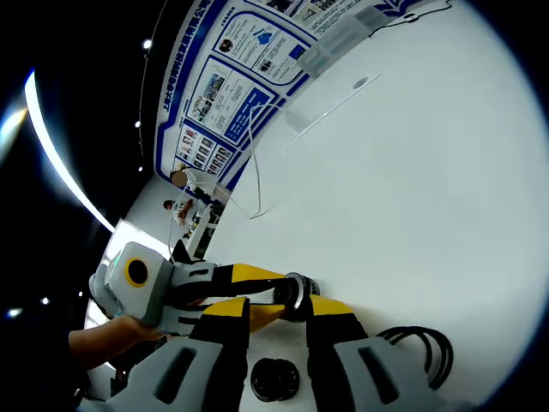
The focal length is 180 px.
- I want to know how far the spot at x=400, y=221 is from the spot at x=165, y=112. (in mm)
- 3305mm
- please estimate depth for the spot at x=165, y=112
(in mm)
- 2229mm
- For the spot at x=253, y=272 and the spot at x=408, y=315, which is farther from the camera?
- the spot at x=253, y=272
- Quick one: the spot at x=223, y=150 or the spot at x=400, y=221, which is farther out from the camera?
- the spot at x=223, y=150
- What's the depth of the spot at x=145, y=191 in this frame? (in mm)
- 3651mm
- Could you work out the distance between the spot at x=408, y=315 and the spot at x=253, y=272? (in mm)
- 121mm
